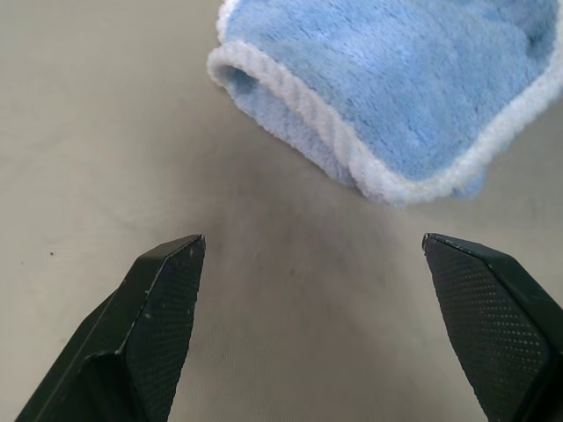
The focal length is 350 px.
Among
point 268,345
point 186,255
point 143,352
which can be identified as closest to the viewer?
point 143,352

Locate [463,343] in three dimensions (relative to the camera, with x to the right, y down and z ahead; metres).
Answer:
(0.043, 0.031, 0.081)

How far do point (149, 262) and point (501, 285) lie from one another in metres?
0.072

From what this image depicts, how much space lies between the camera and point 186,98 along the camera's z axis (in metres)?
0.168

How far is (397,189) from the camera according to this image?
0.115 m

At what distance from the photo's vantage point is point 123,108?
16.3cm

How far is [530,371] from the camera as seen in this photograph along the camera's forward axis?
0.060 metres

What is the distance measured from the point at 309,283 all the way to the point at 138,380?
0.090 metres

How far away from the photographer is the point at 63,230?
0.468 ft

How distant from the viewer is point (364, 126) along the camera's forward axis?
0.111 metres

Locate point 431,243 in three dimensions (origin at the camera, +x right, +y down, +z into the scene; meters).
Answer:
(0.044, 0.009, 0.100)

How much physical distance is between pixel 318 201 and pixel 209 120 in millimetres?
64

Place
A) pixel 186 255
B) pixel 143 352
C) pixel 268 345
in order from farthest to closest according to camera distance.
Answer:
pixel 268 345, pixel 186 255, pixel 143 352

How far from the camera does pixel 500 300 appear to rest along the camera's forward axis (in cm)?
6.8

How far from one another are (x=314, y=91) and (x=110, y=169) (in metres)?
0.098

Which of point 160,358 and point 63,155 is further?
point 63,155

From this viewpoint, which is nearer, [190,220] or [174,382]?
[174,382]

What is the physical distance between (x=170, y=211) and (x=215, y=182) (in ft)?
0.076

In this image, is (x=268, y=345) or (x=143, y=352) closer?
(x=143, y=352)

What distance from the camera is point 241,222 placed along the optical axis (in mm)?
149

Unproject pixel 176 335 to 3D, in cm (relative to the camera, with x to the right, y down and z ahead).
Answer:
(-2.4, 2.8, 7.8)

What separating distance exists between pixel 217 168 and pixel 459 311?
0.368ft

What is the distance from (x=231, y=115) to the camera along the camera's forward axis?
16.6cm
